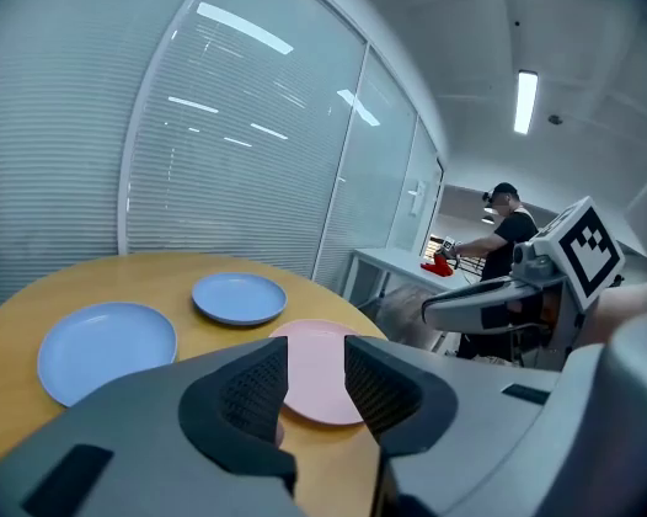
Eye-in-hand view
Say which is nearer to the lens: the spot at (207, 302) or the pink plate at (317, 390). the pink plate at (317, 390)
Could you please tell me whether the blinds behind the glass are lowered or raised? They are lowered.
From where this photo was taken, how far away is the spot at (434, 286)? 45.6 inches
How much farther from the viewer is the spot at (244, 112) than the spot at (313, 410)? 16.9 inches
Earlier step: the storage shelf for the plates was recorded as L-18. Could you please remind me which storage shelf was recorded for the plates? Shelf L-18
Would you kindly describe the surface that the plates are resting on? The plates are resting on a yellowish, wood-toned table with a rounded edge.
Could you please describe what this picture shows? A gripper is positioned at a pink plate on a table that also holds two blue plates, while a person in a dark cap and dark shirt stands at a white table in the background of a room with glass partitions.
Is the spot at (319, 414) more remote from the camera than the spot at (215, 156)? no
